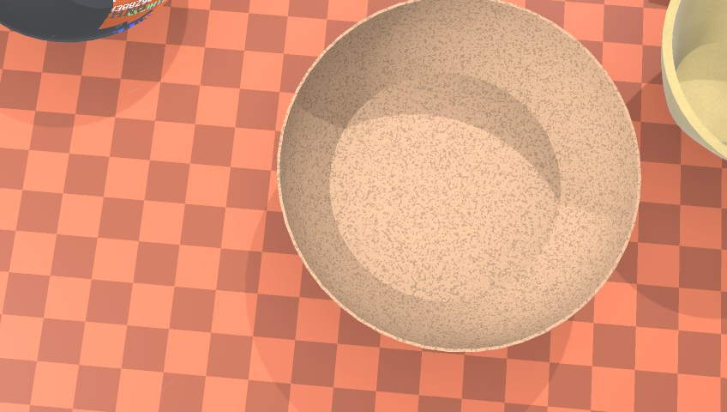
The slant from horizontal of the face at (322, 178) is 47°.
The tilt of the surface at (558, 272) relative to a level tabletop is 56°.
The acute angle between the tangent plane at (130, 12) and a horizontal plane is 43°.
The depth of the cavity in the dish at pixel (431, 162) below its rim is 4.0 centimetres.
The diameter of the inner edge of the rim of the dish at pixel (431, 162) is 13.6 centimetres.
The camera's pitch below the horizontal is 82°.
